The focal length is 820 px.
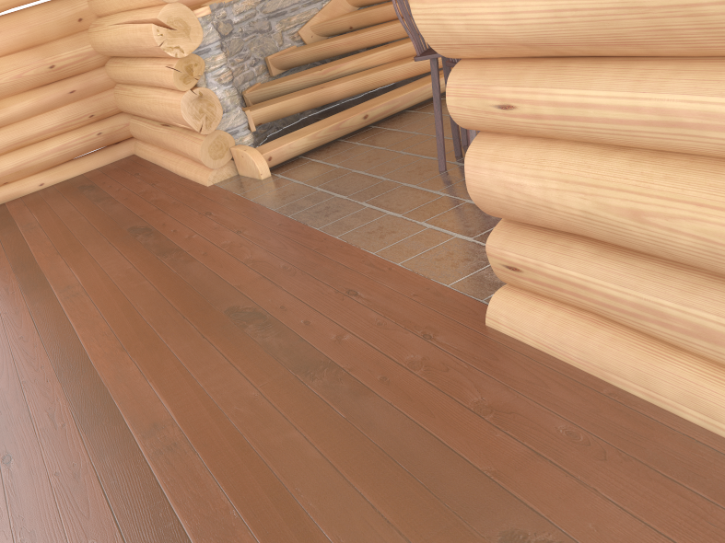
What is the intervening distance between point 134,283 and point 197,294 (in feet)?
2.59

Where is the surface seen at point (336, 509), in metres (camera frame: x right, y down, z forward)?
(-0.09, 0.84, 2.85)

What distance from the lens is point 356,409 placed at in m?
3.42

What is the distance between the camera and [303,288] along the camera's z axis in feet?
15.6

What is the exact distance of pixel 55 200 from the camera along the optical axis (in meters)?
9.02

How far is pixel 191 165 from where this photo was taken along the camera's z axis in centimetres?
812

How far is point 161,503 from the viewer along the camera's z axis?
3.17m

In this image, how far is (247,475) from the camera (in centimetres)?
319

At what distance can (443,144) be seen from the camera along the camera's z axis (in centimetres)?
601

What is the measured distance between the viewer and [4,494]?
3.55 meters

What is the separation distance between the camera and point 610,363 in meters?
3.09

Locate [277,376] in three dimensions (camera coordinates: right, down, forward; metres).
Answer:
(-0.40, 0.50, 3.86)

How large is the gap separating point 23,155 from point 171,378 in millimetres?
6599

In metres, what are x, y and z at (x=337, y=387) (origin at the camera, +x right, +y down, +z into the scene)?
(-0.11, 0.52, 3.62)

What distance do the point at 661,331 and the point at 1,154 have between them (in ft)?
28.7

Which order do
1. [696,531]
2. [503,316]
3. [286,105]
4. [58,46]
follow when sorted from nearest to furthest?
[696,531] → [503,316] → [286,105] → [58,46]

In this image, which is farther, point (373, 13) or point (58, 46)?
point (58, 46)

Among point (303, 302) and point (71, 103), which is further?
point (71, 103)

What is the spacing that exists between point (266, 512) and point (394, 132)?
16.8 ft

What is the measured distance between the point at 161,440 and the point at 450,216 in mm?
2399

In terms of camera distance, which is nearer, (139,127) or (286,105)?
(286,105)

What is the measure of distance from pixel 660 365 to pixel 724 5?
1.29 metres

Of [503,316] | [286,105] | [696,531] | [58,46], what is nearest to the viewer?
[696,531]
